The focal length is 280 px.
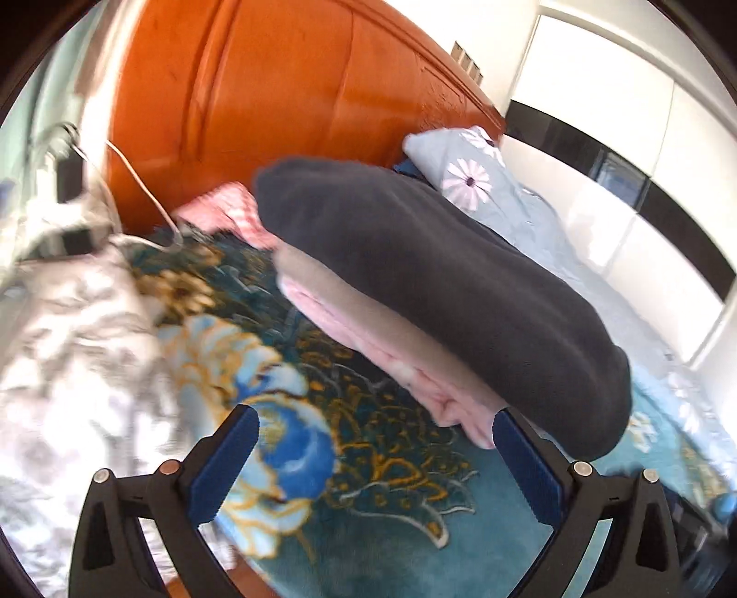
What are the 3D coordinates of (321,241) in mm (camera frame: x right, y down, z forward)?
(-40, -66, 214)

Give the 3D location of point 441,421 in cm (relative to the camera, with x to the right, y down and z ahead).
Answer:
(6.5, 9.2, 25.6)

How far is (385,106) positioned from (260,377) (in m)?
0.691

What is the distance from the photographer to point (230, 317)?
10.66 inches

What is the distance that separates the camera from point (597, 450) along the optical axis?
168 millimetres

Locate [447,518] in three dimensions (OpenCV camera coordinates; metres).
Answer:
(0.059, 0.153, 0.181)

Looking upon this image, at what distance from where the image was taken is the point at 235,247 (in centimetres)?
36.6

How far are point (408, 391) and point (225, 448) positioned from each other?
221mm

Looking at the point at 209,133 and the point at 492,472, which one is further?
the point at 209,133

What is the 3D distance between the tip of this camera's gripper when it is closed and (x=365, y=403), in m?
0.128

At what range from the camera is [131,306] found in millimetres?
145

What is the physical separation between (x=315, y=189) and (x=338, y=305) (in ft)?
0.360

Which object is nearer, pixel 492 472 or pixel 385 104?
pixel 492 472

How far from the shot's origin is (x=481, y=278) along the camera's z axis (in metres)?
0.218

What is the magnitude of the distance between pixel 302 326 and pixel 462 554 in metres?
0.269

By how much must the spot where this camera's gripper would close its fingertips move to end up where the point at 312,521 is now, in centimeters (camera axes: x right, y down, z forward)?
(-4.0, 9.9, 2.6)

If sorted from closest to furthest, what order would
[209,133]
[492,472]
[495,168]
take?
[492,472]
[209,133]
[495,168]

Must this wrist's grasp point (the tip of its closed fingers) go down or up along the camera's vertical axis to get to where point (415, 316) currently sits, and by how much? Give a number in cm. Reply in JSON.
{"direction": "up", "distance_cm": 4.1}

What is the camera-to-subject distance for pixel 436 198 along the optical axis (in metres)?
0.321

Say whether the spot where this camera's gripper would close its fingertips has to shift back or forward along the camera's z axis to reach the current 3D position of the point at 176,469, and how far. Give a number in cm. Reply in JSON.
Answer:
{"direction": "back", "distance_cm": 7.0}

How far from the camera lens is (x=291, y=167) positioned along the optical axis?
234 mm

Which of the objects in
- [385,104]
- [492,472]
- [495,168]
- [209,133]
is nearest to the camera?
[492,472]

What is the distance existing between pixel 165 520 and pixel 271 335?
24.2 centimetres

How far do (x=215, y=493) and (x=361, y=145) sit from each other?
2.380 feet

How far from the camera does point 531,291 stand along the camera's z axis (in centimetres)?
23.7

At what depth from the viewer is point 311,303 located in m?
0.304

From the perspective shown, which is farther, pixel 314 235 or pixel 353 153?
pixel 353 153
